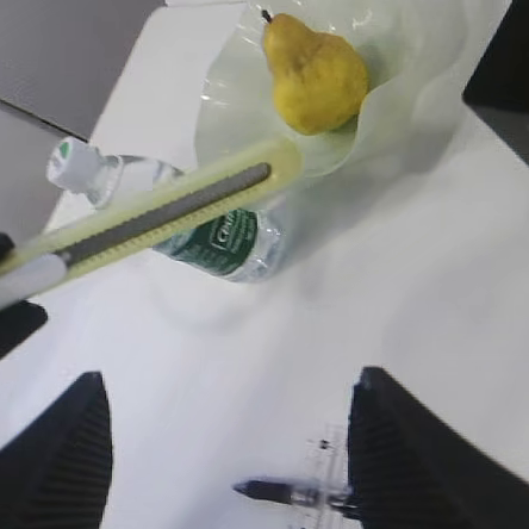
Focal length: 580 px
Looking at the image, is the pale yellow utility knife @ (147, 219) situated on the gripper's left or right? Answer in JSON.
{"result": "left"}
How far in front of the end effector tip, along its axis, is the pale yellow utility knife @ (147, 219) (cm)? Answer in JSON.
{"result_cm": 7}
